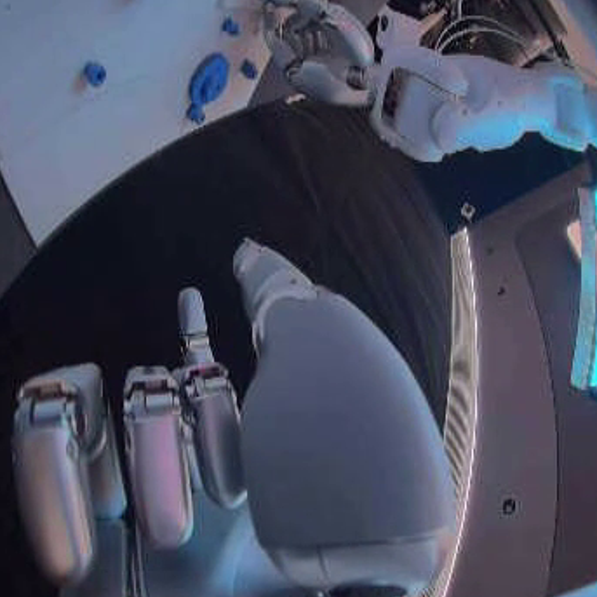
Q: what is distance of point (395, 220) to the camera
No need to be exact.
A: 5 ft.
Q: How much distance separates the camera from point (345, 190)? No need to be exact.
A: 4 ft.
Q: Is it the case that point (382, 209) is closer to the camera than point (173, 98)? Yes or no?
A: No.
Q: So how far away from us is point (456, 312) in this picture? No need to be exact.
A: 6 ft.
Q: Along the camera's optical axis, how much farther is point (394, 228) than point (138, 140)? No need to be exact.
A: 4 ft.
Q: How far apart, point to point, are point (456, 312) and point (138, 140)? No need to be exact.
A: 7 ft.
